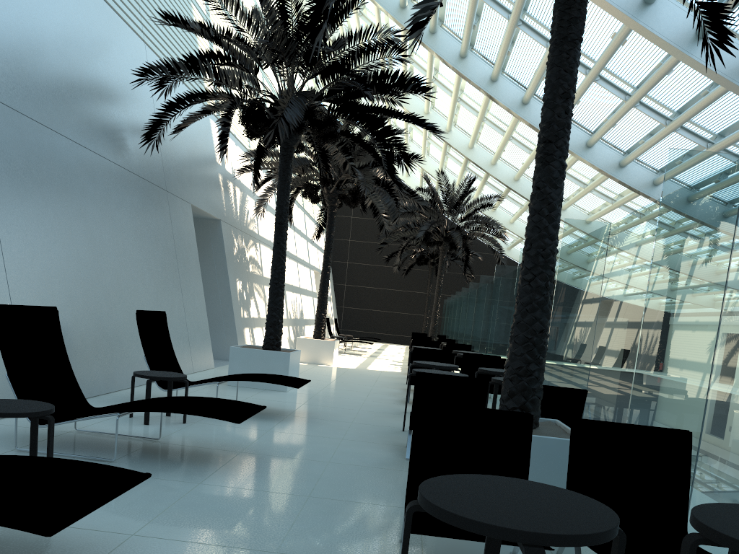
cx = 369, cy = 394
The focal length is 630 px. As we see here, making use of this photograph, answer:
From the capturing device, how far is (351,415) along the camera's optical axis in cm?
860

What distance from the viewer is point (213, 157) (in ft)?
47.2

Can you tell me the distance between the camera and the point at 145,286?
987 centimetres

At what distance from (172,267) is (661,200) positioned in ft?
29.0

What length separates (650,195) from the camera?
15680mm

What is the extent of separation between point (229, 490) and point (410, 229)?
18.0 meters

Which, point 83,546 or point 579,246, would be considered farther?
point 579,246

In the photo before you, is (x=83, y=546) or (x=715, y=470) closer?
(x=83, y=546)

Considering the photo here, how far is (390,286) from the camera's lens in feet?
114

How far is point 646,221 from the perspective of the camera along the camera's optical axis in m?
5.84

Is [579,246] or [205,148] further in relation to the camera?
[205,148]

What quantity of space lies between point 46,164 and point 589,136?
12896mm

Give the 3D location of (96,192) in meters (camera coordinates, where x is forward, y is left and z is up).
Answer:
(8.60, 3.73, 2.75)

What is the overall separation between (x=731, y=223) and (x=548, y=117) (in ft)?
4.95

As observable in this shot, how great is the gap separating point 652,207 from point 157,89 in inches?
323

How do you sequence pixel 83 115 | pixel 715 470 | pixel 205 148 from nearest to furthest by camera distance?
pixel 715 470
pixel 83 115
pixel 205 148

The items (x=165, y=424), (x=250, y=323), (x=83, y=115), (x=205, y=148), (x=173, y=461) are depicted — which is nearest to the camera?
(x=173, y=461)

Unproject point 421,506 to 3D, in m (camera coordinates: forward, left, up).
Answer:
(2.13, -0.17, -0.38)

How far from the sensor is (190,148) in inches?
504

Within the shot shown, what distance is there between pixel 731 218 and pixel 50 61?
25.8ft

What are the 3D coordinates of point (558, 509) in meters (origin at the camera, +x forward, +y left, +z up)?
(2.13, -0.64, -0.39)

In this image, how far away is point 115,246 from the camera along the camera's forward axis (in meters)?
9.01

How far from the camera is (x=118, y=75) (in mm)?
9745
